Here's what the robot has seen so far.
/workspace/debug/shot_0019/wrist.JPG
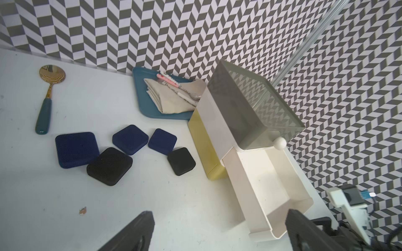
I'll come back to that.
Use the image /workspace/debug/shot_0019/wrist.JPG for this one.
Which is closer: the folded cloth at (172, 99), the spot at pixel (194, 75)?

The folded cloth at (172, 99).

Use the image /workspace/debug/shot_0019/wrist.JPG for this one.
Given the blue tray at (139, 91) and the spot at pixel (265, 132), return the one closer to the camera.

The spot at pixel (265, 132).

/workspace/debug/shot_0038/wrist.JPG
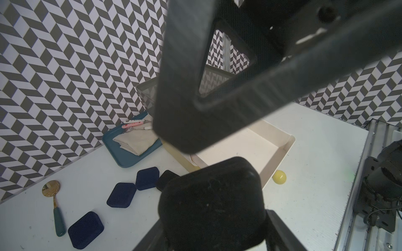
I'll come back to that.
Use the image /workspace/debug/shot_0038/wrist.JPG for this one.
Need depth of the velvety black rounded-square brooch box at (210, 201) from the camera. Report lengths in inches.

3.0 inches.

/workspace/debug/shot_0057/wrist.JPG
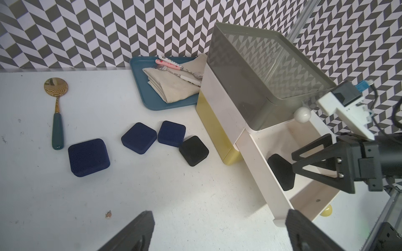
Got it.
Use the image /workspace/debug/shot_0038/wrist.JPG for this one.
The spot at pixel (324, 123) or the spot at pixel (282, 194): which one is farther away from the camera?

The spot at pixel (324, 123).

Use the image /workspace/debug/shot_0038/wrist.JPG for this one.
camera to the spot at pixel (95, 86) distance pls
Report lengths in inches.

17.8 inches.

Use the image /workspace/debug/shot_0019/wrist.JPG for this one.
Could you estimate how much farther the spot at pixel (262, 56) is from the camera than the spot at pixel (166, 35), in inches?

8.3 inches.

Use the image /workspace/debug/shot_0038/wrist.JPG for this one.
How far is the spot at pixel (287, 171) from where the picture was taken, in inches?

16.4 inches.

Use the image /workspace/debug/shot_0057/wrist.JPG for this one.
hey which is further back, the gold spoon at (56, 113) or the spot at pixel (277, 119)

The gold spoon at (56, 113).

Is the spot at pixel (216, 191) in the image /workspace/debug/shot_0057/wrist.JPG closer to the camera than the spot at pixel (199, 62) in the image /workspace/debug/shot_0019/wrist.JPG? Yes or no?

Yes.

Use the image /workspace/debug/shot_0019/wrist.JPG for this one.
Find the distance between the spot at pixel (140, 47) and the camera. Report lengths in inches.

16.8 inches.

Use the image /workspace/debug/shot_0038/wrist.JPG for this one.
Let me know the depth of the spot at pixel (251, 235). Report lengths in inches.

3.3 inches.

